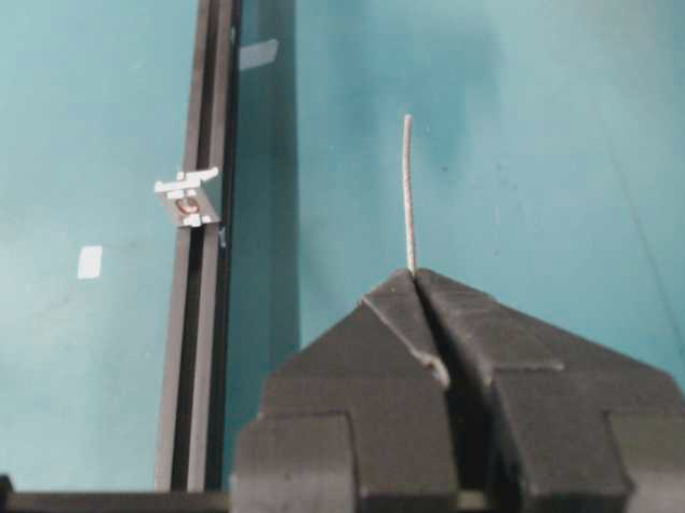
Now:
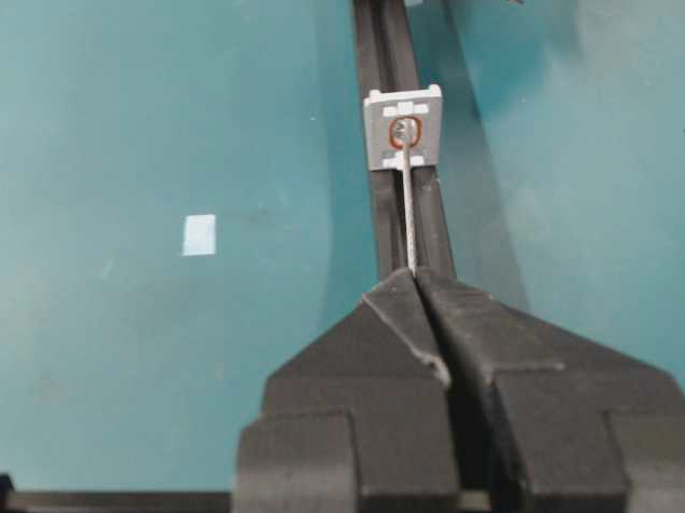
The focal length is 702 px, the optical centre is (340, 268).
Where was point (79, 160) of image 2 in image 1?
[14, 206]
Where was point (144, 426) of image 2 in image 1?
[43, 397]
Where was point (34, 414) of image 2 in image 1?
out of view
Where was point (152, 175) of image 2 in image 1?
[63, 216]
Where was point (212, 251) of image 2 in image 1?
[97, 274]
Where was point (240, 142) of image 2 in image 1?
[125, 188]
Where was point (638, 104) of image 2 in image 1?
[414, 146]
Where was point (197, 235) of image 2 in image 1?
[88, 262]
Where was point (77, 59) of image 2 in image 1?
[17, 122]
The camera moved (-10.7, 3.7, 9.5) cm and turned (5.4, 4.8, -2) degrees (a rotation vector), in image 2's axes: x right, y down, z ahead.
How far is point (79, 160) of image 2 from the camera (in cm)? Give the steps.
Same point in image 1: (14, 206)
Lens distortion: small
Corrected for the turn = (14, 206) rotated by (-5.4, -4.8, 2) degrees = (-57, 258)
Shift in x = -57 - 79 = -136 px
Pixels from centre = -57 - 340 = -397 px
Depth = (focal length * move right - pixels from centre * move ahead) / shift = (702 * (-10.7) - (-397) * 9.5) / (-136) = (-7511.4 - (-3771.5)) / (-136) = -3739.9 / (-136) = 27.5 cm
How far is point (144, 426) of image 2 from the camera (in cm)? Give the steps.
Same point in image 1: (43, 397)
Lens distortion: small
Corrected for the turn = (43, 397) rotated by (-5.4, -4.8, 2) degrees = (-43, 461)
Shift in x = -43 - 144 = -187 px
Pixels from centre = -43 - 340 = -383 px
Depth = (focal length * move right - pixels from centre * move ahead) / shift = (702 * (-10.7) - (-383) * 9.5) / (-187) = (-7511.4 - (-3638.5)) / (-187) = -3872.9 / (-187) = 20.7 cm
